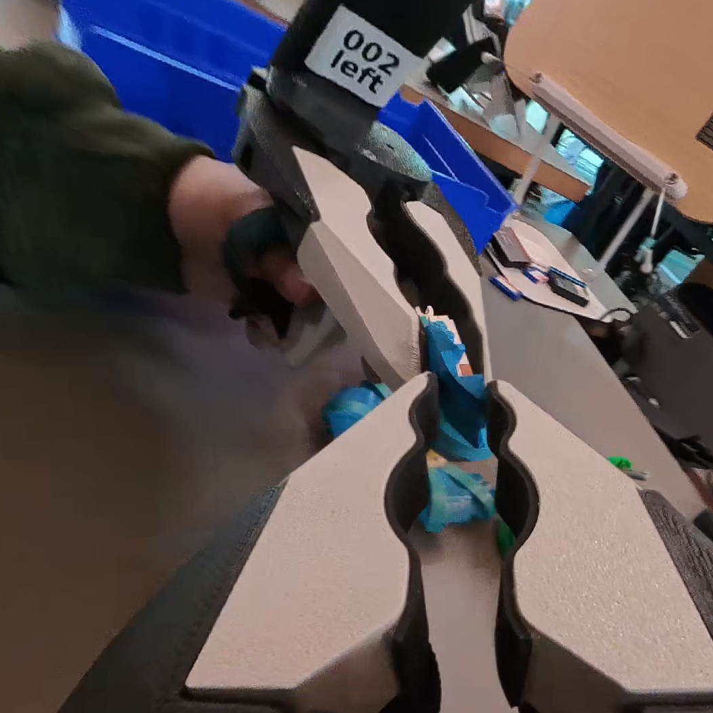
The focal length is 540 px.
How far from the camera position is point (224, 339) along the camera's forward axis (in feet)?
1.100

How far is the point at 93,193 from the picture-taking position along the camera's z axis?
0.914ft

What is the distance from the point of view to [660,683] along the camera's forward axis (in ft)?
0.175

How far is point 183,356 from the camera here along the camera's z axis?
1.023 feet

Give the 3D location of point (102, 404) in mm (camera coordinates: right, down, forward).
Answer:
(-107, 27, 267)

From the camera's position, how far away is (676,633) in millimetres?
58

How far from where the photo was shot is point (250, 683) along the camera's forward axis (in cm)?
6.4

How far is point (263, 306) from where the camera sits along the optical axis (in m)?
0.233

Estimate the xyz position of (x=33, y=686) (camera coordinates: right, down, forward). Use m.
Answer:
(-0.094, 0.102, 0.172)

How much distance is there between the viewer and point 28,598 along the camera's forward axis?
0.192 metres

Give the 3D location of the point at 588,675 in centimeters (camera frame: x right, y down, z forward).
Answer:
(2.8, 3.9, 5.6)

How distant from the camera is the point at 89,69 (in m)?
0.287
